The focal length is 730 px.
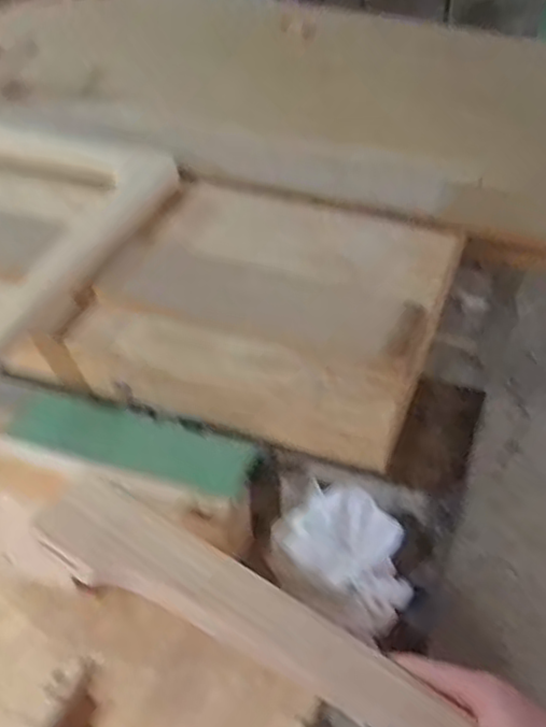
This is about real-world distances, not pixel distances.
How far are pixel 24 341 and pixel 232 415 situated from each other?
0.24 m

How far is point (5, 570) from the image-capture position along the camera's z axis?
745 millimetres

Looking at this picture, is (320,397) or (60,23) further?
(60,23)

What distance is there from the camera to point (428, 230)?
936mm

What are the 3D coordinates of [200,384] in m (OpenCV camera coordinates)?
(-0.072, 0.021, 0.754)

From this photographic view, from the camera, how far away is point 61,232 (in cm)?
94.3

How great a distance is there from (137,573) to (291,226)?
0.56 metres

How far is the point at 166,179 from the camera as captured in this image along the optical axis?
1.00m

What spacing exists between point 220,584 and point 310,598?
0.19 m

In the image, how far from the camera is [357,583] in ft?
2.32

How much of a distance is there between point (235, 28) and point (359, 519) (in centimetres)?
151.2

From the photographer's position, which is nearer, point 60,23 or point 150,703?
point 150,703

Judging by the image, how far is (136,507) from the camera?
0.56m

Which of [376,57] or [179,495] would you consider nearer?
[179,495]

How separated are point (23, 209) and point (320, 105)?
42.47 inches

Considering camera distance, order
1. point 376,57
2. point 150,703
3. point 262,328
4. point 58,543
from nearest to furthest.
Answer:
point 58,543 → point 150,703 → point 262,328 → point 376,57

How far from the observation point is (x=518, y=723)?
500 millimetres

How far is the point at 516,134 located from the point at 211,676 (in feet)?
4.53

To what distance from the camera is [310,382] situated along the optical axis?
0.73 metres

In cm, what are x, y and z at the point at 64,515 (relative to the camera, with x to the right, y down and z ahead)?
(-14.8, 10.8, 53.6)

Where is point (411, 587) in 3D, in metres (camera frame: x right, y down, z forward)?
(0.141, 0.225, 0.730)

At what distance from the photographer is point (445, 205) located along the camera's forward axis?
105.9 centimetres

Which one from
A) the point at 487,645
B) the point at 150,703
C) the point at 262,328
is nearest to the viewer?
the point at 150,703
